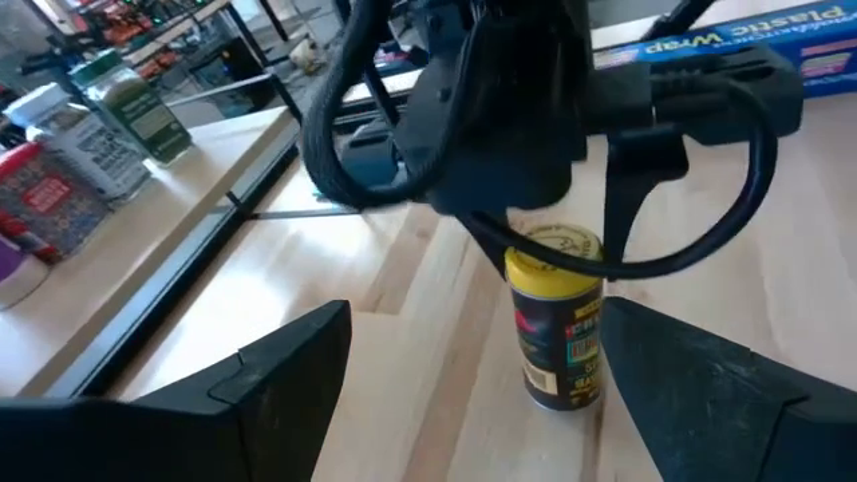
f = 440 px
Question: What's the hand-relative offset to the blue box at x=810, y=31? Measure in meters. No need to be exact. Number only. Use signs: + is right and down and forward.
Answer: [+0.30, -0.10, +0.29]

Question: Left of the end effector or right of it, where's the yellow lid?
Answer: right

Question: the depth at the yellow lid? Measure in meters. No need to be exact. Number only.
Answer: 0.19

